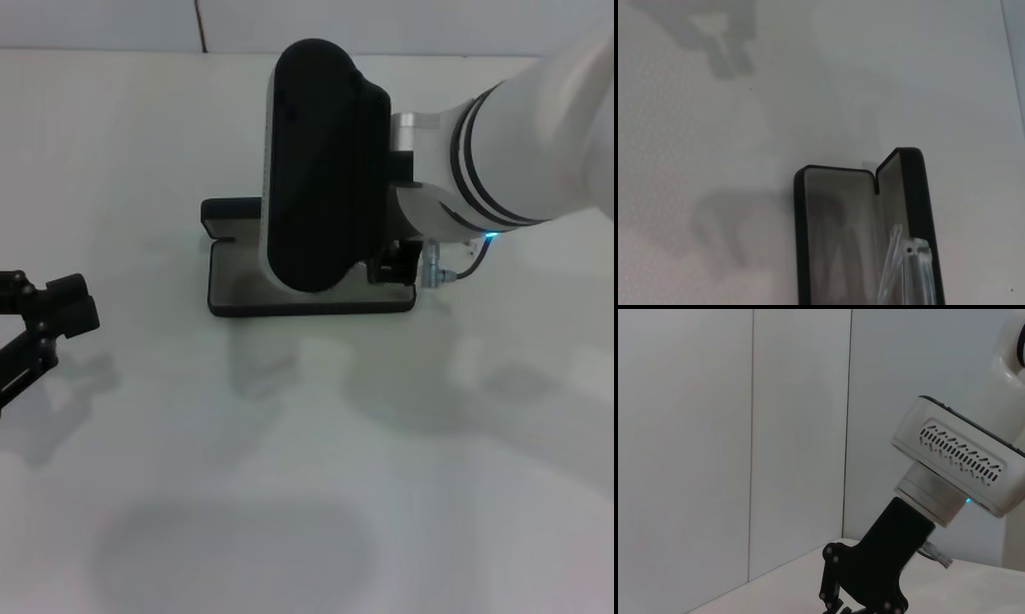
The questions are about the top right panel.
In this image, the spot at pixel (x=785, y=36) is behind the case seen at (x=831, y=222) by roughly 42 mm.
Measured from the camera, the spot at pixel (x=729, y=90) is 282 mm away.
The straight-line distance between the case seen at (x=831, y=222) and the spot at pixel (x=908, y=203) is 68 mm.
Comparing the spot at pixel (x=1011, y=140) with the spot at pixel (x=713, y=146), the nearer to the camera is the spot at pixel (x=713, y=146).
